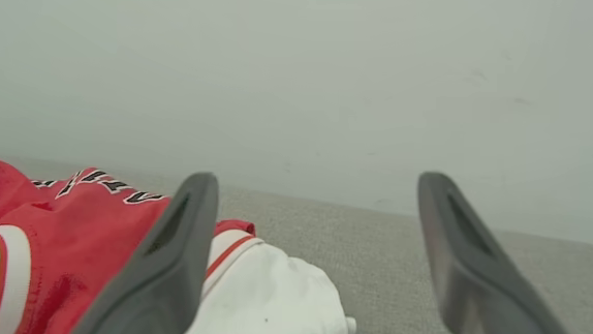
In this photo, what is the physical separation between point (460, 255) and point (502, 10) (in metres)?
0.540

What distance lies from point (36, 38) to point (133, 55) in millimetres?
141

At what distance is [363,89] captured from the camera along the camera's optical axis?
61.3 cm

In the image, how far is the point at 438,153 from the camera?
2.047 feet

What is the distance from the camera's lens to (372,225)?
440mm

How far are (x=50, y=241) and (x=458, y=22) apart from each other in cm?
47.3

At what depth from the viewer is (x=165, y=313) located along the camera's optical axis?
0.081 m

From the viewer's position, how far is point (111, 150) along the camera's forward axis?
71.9cm

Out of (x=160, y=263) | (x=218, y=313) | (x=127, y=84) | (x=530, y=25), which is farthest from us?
(x=127, y=84)

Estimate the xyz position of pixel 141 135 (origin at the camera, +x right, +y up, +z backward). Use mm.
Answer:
(-214, 43, -700)

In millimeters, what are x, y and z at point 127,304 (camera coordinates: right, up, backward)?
(-26, -21, -78)

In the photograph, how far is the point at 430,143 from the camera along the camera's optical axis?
62.0 cm

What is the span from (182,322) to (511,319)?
5.2 cm

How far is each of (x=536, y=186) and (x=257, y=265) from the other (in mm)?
443

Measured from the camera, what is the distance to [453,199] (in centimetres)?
9.4

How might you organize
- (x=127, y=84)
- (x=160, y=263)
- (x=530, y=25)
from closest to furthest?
(x=160, y=263)
(x=530, y=25)
(x=127, y=84)

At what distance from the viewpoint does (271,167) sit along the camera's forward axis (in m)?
0.679

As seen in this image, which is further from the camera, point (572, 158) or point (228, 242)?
point (572, 158)

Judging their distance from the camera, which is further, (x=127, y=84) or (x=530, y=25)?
(x=127, y=84)

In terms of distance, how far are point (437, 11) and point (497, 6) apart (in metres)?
0.065

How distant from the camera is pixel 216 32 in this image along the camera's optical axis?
24.51 inches

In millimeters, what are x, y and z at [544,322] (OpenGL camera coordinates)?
(35, -22, -70)

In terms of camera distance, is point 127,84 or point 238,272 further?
point 127,84
